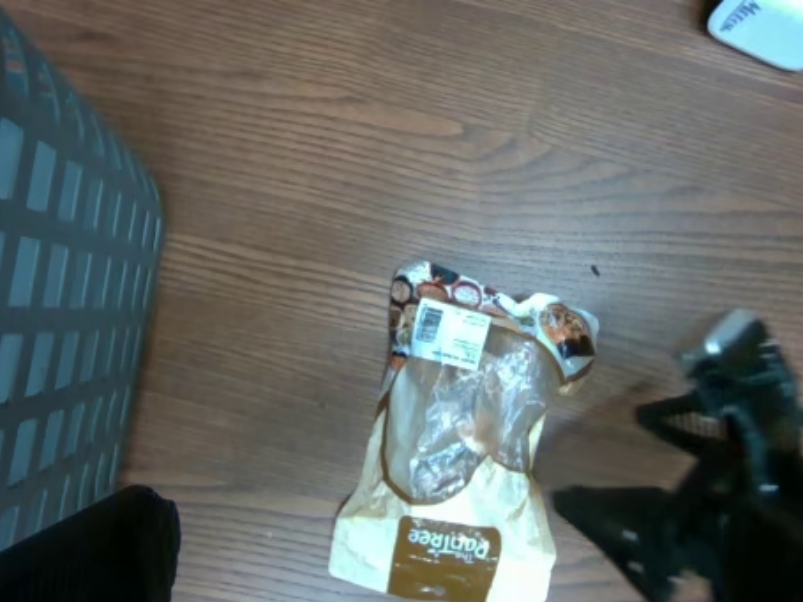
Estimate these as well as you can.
### if the hand moves 0.4 metres straight ahead, does it still fall short of the white barcode label seen at (450, 327)
nope

### wrist cam says up or down from the gripper axis for the grey slotted basket seen at (20, 214)?
Up in the wrist-cam view.

### Report the depth value at the tan bread bag seen at (443, 535).
It's roughly 0.374 metres from the lens.

### How far forward until the jaws are level with the grey slotted basket seen at (20, 214)?
Approximately 0.131 metres.

